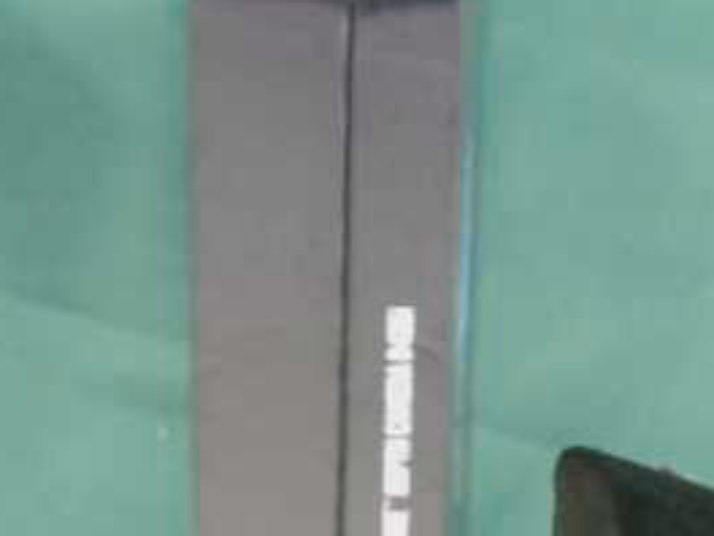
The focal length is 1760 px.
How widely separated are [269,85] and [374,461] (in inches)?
2.94

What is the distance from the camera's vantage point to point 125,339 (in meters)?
0.435

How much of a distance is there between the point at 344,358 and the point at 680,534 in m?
0.214

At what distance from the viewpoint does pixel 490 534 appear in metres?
0.435

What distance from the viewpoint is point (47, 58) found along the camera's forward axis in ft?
1.395

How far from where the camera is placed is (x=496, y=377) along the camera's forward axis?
0.428 metres

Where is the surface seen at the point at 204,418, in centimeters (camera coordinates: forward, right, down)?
(34.3, -3.0, 2.9)

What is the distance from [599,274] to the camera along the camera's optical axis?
42.1cm

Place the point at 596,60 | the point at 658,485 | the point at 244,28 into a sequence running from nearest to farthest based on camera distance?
the point at 658,485 → the point at 244,28 → the point at 596,60

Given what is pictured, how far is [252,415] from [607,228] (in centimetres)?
11.7

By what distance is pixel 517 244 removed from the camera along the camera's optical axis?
0.422 metres

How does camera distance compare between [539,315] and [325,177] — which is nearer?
[325,177]

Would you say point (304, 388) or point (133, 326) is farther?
point (133, 326)

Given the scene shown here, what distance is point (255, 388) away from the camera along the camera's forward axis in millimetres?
340

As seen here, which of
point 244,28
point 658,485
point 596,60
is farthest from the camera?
point 596,60

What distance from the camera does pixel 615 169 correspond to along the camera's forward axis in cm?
41.7

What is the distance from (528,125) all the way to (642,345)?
59 millimetres

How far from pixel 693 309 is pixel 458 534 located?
0.252ft

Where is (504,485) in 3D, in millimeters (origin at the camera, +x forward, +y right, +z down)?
(432, 36, 53)

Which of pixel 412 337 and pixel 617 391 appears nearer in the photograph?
pixel 412 337

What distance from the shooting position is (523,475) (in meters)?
0.431

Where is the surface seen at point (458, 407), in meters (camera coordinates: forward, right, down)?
(0.374, 0.021, 0.030)

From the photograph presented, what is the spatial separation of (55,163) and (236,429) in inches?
4.54
